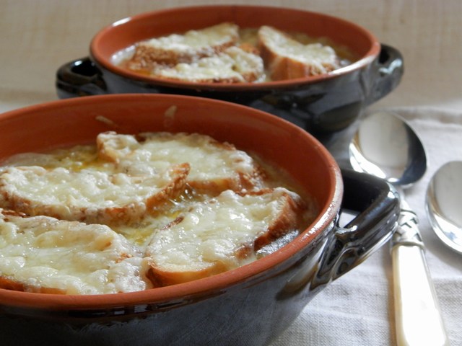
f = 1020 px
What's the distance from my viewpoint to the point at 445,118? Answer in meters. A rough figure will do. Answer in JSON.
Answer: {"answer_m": 0.61}
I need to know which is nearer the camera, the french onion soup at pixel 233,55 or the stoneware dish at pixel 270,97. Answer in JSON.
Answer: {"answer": "stoneware dish"}
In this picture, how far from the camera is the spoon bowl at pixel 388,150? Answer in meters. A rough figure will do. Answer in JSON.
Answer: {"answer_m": 0.54}
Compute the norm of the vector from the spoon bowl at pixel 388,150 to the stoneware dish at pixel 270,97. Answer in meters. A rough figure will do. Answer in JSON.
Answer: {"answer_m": 0.08}
